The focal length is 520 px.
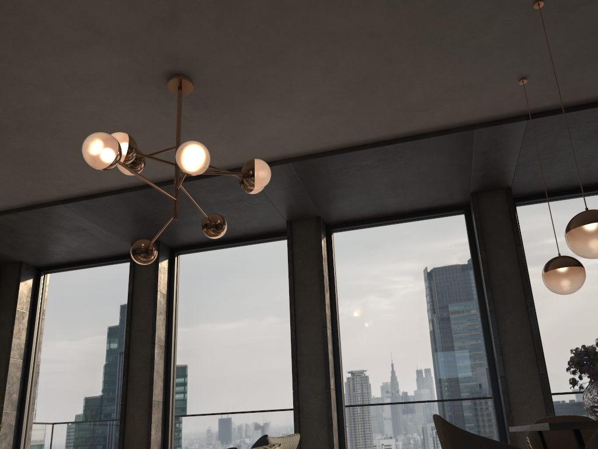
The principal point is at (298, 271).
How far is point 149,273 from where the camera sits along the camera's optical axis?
591 centimetres

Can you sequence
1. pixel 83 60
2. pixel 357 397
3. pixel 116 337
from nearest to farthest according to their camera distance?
pixel 83 60
pixel 357 397
pixel 116 337

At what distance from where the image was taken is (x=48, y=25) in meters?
2.95

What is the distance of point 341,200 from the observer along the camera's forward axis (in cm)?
516

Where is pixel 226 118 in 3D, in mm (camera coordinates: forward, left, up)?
(3863, 540, 1148)

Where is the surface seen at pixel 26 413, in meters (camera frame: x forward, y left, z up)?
(6.12, 3.23, -1.67)

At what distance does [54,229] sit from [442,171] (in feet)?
13.3

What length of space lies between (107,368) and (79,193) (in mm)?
2182

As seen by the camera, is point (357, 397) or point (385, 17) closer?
point (385, 17)

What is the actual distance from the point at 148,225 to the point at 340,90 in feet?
9.32

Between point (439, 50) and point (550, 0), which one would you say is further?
point (439, 50)

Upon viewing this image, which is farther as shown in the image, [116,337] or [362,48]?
[116,337]

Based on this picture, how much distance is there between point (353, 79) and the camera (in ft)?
11.5

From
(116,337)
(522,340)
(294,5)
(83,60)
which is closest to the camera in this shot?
(294,5)

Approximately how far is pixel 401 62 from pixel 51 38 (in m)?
2.16

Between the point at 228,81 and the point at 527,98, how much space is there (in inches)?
85.4

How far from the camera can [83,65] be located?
129 inches

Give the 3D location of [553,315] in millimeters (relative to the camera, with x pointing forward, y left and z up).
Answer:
(4867, -2406, -411)

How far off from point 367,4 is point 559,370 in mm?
3619

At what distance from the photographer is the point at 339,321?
5.41 meters

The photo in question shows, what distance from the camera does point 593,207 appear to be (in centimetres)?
505

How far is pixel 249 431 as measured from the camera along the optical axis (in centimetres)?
534

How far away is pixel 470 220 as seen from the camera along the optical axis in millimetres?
5307
